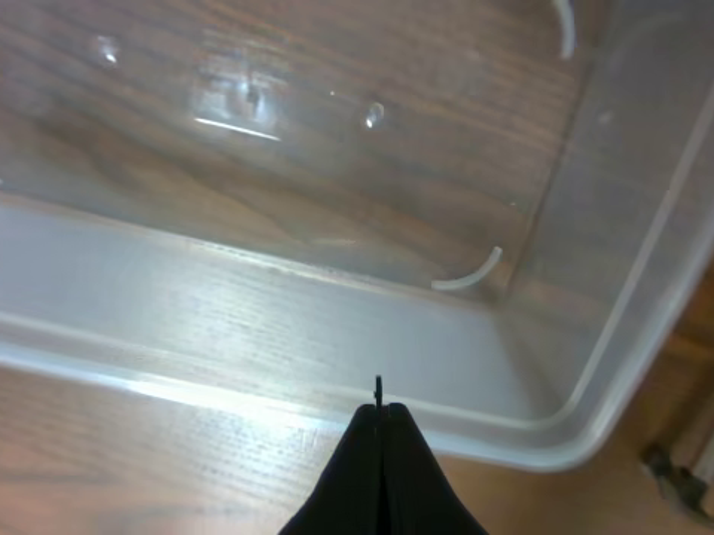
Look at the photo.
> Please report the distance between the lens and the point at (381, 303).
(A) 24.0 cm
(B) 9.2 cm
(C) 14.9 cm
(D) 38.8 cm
(A) 24.0 cm
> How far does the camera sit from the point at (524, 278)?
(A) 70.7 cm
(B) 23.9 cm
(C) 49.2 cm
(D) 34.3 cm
(B) 23.9 cm
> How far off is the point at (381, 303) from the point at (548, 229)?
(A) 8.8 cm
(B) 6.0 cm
(A) 8.8 cm
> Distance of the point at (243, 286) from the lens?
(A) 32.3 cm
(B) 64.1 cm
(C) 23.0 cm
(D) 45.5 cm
(C) 23.0 cm
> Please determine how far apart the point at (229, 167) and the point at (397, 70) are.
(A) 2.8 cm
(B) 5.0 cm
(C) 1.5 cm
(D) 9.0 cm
(D) 9.0 cm
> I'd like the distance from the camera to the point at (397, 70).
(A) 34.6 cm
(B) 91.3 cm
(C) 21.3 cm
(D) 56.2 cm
(C) 21.3 cm
